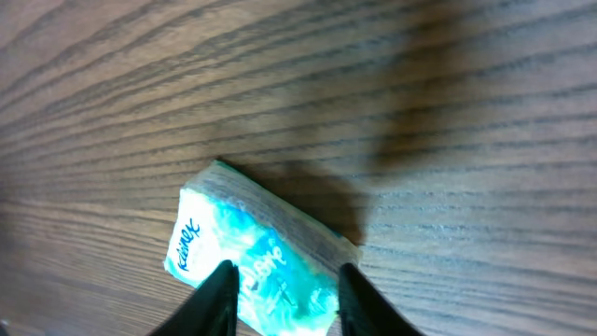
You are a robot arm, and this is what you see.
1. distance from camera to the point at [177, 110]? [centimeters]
13 cm from the camera.
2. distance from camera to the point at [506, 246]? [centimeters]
11 cm from the camera.
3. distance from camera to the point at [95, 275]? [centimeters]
22 cm from the camera.
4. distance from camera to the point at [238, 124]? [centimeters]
12 cm from the camera.
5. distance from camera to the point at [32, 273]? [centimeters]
25 cm from the camera.
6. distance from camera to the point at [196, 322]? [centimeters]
6 cm from the camera.
